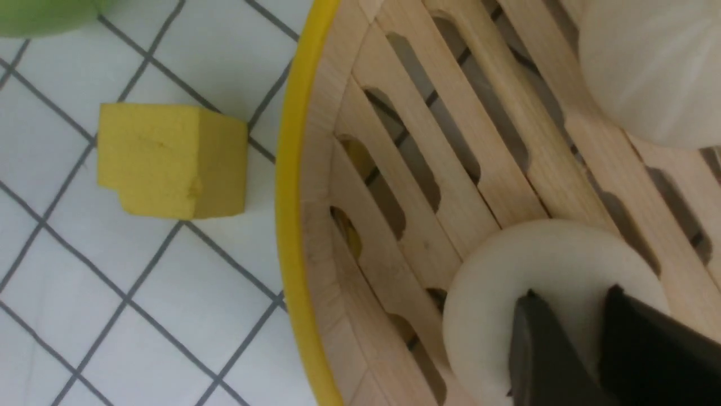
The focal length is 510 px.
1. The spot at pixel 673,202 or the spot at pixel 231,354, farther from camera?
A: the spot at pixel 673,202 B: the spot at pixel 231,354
B
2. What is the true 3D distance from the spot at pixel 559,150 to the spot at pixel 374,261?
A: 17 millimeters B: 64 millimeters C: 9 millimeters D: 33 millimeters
B
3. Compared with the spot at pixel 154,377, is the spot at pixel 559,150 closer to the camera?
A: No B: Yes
B
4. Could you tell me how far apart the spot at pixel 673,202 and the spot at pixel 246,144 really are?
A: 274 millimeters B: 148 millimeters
B
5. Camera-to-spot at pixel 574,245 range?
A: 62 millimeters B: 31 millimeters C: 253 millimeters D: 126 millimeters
D
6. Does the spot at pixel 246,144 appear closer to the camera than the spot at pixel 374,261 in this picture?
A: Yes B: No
B
